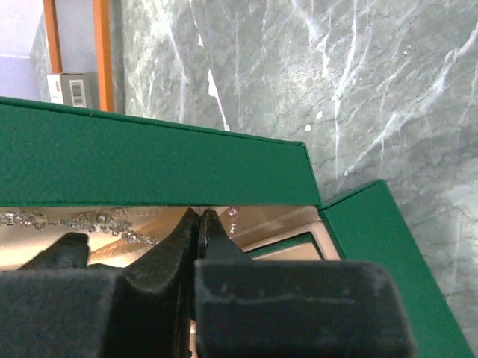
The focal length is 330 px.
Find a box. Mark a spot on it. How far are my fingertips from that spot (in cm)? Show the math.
Where the fingertips would meet: pixel (203, 218), depth: about 14.9 cm
Box: pixel (69, 85), depth: about 37.4 cm
Ahead = object depth - fingertip depth = 37.4 - 14.9 = 22.5 cm
Right of the fingertips: about -16.5 cm
Down from the fingertips: about -12.5 cm
Straight-line distance = sqrt(ahead^2 + right^2 + down^2) = sqrt(22.5^2 + (-16.5)^2 + (-12.5)^2) = 30.6 cm
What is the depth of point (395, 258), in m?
0.147
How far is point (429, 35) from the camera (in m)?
0.141
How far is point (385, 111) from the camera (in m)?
0.161
